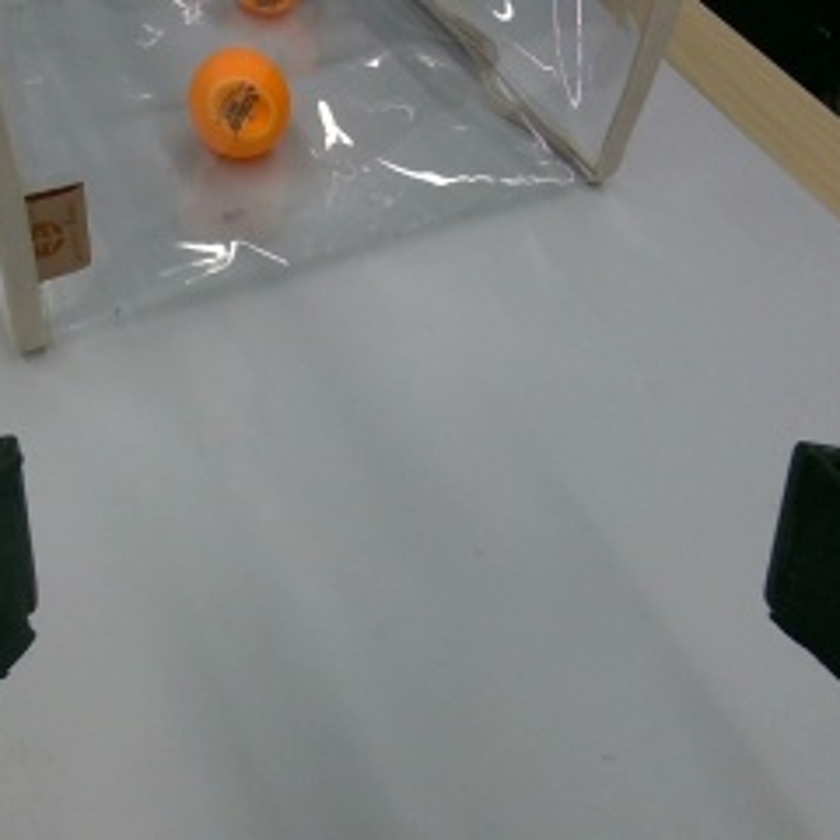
**Question:** Stitching this image onto the left end of a panorama, would the orange ball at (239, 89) sit nearer the stitch line than the far edge?
A. no
B. yes
**Answer:** A. no

**Question:** Which half of the picture would contain the orange ball, right or left, after a flip that keeps the top and bottom edges where they are?
A. right
B. left
**Answer:** A. right

